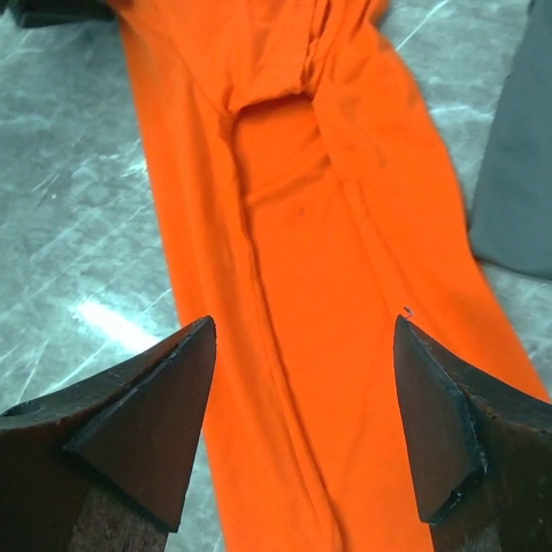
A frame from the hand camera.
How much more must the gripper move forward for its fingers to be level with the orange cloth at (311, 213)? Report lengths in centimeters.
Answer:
Roughly 18.6 cm
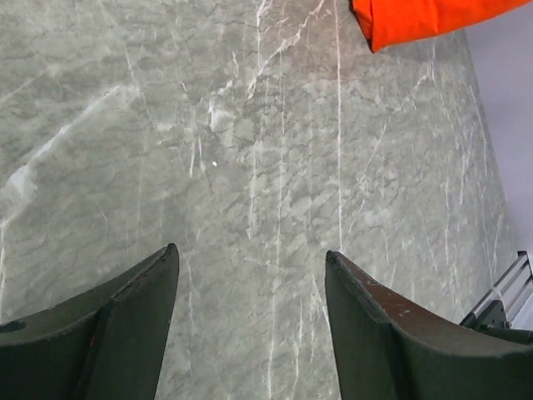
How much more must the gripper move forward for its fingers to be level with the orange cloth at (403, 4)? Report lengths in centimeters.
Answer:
Roughly 36.6 cm
